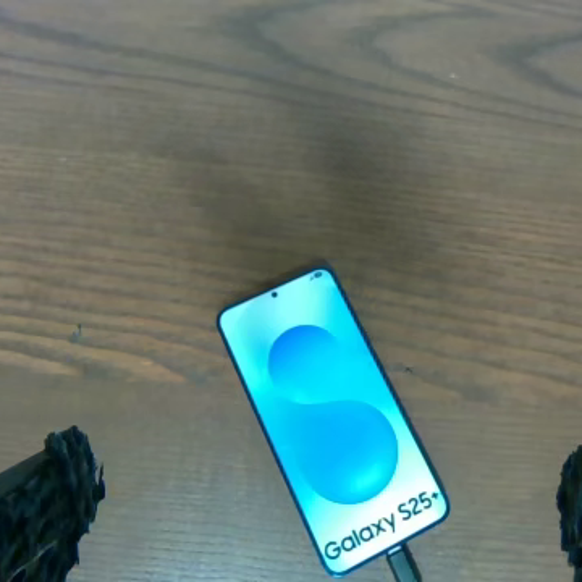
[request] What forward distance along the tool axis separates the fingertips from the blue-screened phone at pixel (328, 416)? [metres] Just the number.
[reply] 0.161
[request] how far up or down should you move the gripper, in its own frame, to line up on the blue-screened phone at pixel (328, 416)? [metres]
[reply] down 0.118
